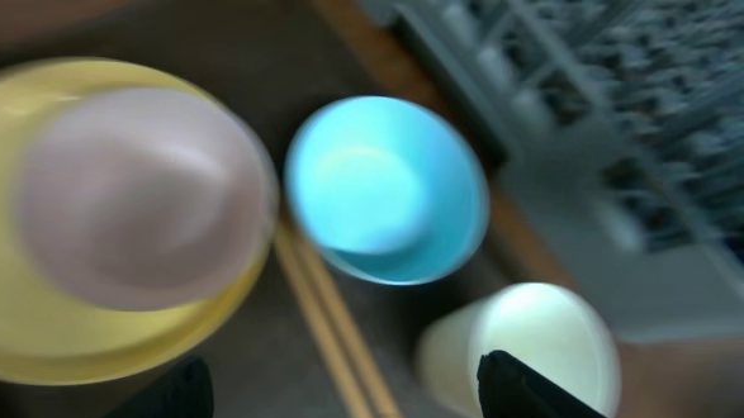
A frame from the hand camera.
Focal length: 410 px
Seen from the wrist camera, the yellow plate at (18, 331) is offset from the fingertips by 6.5 in to the left.
The camera is separated from the yellow plate by 8.2 in.
